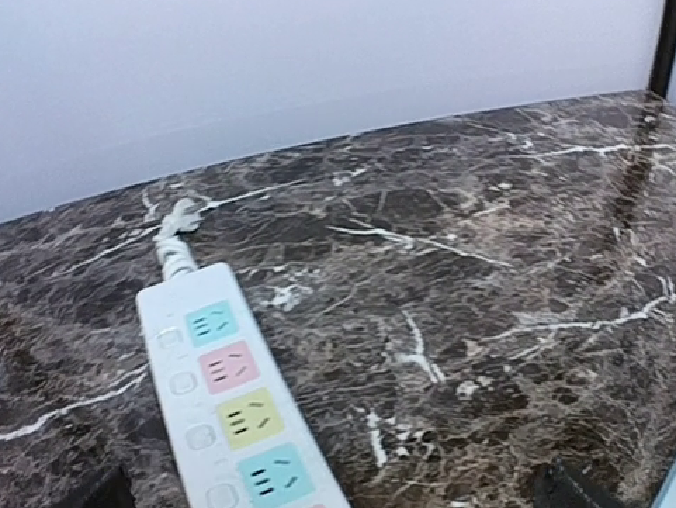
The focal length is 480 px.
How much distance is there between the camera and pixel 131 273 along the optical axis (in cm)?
41.7

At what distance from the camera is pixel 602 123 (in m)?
0.595

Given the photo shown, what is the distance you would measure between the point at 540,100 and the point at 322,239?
467 millimetres

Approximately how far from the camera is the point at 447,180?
498 mm

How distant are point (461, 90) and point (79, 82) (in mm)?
495

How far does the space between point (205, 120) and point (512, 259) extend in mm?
383

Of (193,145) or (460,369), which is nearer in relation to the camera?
(460,369)

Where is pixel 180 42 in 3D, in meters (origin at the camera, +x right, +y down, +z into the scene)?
(-0.175, -0.235, 0.484)

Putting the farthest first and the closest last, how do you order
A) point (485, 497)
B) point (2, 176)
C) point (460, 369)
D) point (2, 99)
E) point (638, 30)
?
point (638, 30) > point (2, 176) > point (2, 99) > point (460, 369) > point (485, 497)

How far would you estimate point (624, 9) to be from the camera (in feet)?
2.032

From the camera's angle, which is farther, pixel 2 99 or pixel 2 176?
pixel 2 176

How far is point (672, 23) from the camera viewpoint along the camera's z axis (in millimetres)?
638

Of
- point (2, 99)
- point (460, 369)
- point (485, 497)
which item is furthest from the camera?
point (2, 99)

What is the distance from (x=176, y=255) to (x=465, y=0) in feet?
1.552

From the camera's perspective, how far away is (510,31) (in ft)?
1.952

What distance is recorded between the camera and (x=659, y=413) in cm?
27.3

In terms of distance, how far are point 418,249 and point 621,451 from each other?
23.7 cm

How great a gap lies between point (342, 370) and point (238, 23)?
393mm

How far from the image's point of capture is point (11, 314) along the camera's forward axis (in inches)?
15.08

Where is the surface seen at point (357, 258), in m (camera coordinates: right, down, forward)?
(0.017, 0.004, 0.416)

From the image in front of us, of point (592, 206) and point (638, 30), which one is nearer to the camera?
point (592, 206)

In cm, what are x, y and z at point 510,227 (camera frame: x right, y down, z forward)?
(16.2, -2.5, 43.4)

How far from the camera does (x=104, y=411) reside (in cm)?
30.7
